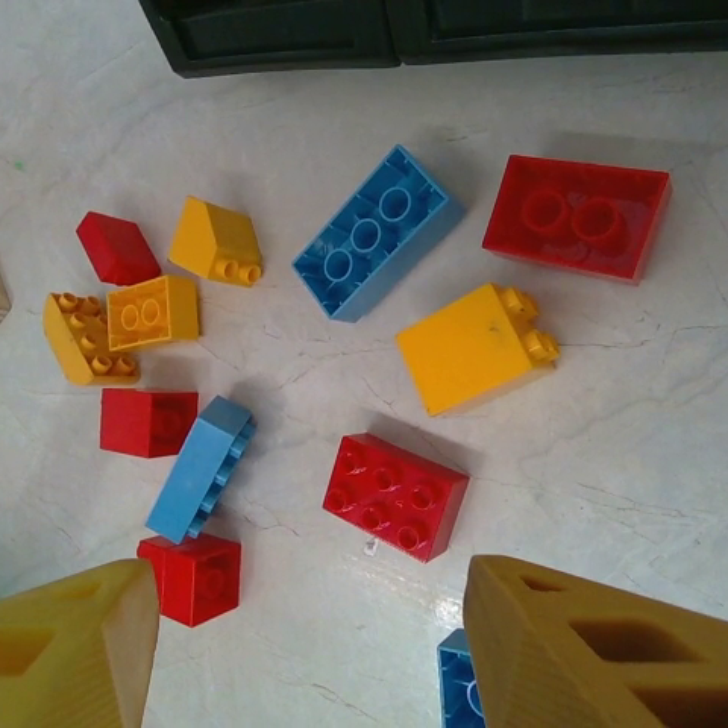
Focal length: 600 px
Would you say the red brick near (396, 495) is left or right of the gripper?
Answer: Right
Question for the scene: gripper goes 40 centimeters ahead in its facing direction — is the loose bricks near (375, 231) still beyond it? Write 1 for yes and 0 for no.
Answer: 0
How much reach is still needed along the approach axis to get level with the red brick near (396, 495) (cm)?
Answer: Roughly 11.1 centimeters
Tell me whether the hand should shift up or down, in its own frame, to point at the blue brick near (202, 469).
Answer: Down
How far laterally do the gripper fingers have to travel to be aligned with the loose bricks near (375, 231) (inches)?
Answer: Right: 1.1 inches
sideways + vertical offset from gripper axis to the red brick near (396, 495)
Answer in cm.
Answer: Right: 3.4 centimeters, then down: 6.9 centimeters
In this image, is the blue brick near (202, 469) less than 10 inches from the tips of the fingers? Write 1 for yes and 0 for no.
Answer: 1
